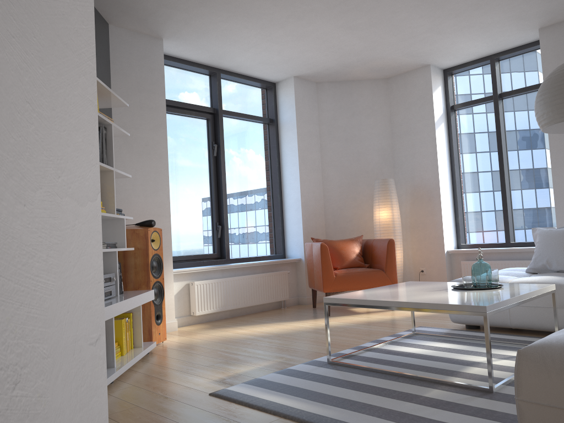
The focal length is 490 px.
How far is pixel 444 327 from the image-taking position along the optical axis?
4252 millimetres

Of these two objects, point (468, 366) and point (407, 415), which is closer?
point (407, 415)

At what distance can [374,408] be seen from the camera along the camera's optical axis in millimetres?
2328

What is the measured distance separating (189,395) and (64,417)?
2.62 meters

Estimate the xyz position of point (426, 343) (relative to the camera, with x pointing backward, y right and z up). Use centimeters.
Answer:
(-364, 107, -98)

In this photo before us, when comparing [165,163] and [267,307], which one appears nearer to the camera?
[165,163]

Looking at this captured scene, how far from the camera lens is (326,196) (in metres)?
6.67

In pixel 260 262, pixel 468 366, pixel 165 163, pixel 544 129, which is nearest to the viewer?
pixel 468 366

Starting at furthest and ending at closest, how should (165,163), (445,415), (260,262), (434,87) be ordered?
1. (434,87)
2. (260,262)
3. (165,163)
4. (445,415)

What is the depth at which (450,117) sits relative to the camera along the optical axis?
646 centimetres

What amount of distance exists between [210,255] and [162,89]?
1.97 meters

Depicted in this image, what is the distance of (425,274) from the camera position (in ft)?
20.8

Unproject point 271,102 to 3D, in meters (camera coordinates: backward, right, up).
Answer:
(-6.67, -0.14, 1.49)

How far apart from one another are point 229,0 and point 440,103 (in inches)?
130

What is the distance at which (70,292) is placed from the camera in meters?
0.33

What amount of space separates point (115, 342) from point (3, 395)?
11.5 feet

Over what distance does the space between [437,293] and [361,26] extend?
311cm

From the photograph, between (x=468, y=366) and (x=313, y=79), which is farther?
(x=313, y=79)

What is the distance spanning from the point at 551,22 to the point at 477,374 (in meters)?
4.22

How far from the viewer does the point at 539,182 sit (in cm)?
580

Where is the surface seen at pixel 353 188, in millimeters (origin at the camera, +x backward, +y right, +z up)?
(-6676, 975, 320)

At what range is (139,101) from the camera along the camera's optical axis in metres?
4.83

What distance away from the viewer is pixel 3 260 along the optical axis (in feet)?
0.85
